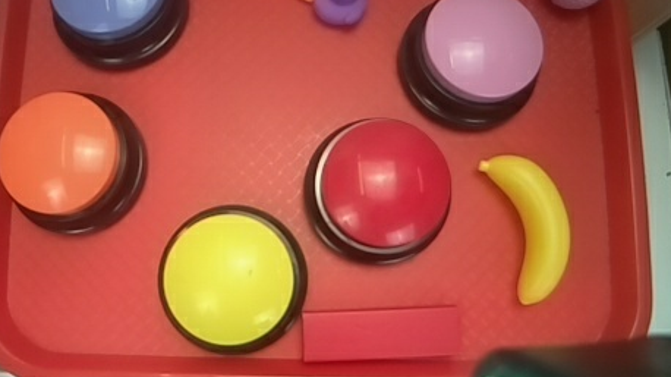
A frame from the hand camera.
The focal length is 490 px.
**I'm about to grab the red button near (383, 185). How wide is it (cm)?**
7.9 centimetres, roughly.

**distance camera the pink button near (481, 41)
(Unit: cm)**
Close to 27.0 centimetres.

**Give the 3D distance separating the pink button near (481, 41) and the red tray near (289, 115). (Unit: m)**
About 0.119 metres.

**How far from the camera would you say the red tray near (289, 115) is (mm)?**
It's roughly 300 millimetres from the lens.

